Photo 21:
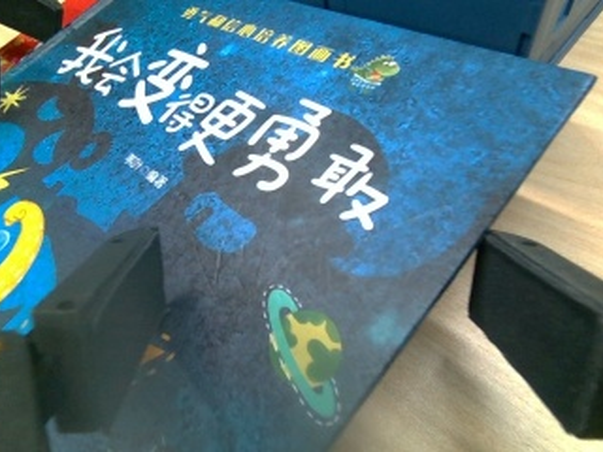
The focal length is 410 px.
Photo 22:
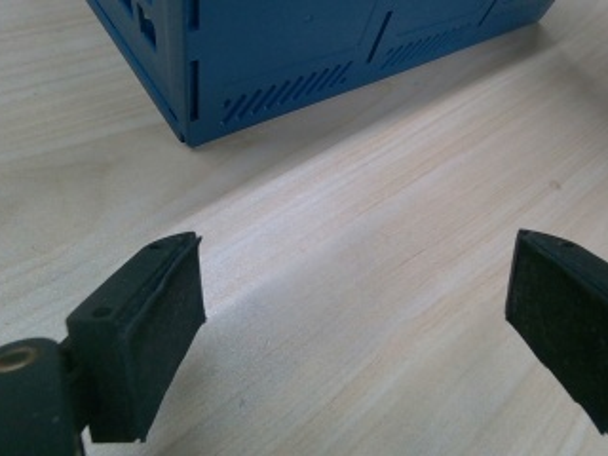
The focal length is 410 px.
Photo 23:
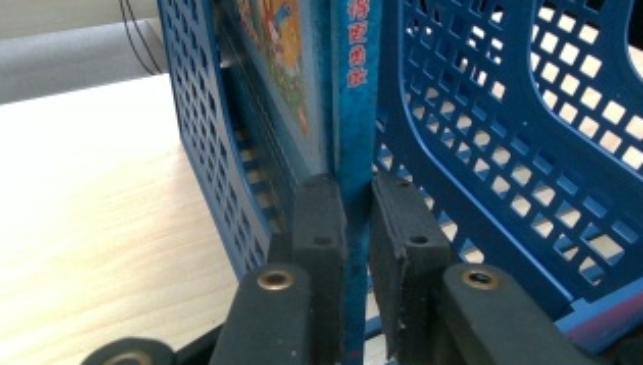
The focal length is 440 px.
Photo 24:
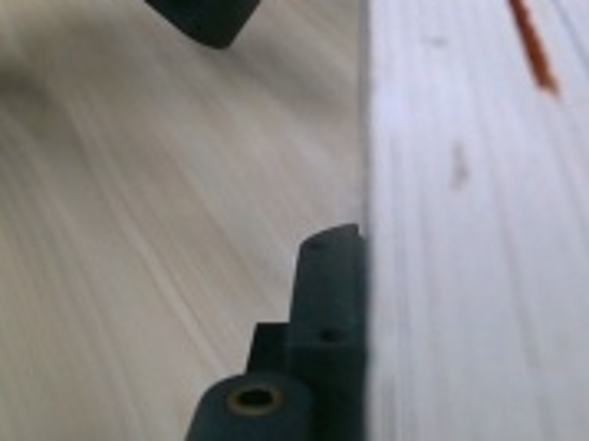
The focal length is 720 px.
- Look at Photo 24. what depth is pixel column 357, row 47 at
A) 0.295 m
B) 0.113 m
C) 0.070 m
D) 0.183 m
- A) 0.295 m
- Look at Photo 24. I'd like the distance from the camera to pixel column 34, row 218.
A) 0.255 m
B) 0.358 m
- A) 0.255 m
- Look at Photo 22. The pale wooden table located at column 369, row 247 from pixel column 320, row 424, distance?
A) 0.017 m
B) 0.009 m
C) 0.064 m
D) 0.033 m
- C) 0.064 m
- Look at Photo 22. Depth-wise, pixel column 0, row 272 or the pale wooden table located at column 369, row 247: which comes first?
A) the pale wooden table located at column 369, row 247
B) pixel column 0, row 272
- B) pixel column 0, row 272
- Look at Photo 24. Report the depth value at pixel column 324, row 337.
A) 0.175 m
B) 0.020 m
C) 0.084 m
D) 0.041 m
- C) 0.084 m
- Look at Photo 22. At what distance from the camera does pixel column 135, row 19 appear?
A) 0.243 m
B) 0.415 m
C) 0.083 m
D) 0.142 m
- D) 0.142 m
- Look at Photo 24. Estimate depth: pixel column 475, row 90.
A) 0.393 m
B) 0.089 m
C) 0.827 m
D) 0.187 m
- B) 0.089 m
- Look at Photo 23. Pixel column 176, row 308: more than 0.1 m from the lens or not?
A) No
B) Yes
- B) Yes
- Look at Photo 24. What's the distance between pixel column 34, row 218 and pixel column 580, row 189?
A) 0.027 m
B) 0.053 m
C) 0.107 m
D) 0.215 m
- D) 0.215 m
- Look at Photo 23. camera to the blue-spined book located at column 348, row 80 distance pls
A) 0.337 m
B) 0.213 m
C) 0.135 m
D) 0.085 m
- D) 0.085 m
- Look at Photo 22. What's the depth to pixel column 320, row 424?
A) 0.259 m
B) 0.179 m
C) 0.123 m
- C) 0.123 m
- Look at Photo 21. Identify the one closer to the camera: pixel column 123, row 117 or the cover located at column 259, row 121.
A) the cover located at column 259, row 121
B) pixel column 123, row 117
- A) the cover located at column 259, row 121
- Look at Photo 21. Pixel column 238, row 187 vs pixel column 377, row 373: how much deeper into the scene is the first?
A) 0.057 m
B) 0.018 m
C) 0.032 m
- C) 0.032 m
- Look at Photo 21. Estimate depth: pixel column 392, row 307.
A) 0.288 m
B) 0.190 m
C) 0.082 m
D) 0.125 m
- C) 0.082 m
